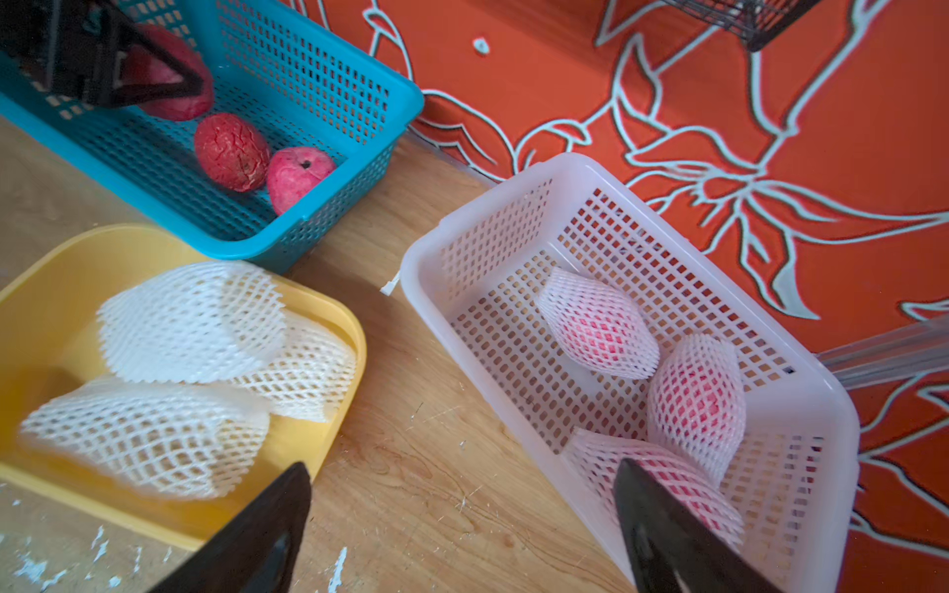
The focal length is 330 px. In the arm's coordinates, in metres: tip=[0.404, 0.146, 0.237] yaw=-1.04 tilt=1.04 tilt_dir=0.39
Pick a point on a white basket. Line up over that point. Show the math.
White basket: at (482, 204)
Where the gripper would land: (408, 499)
Gap right in the image ≈ 0.038 m
Gap up in the image ≈ 0.213 m
Image right, in the arm's axes = (cos(yaw), sin(yaw)) = (cos(-1.04), sin(-1.04)) = (0.506, -0.862)
Image up, in the arm's axes = (-sin(yaw), cos(yaw)) = (0.862, 0.506)
Move = gap right * image right + gap up * image up = 0.038 * (0.506, -0.862) + 0.213 * (0.862, 0.506) = (0.203, 0.075) m
Goal = tip + move = (0.404, 0.146) + (0.203, 0.075) = (0.607, 0.221) m
Length of the move = sqrt(0.203^2 + 0.075^2) = 0.216 m
Lined up before the move (within 0.02 m)? 0.216 >= 0.02, so no
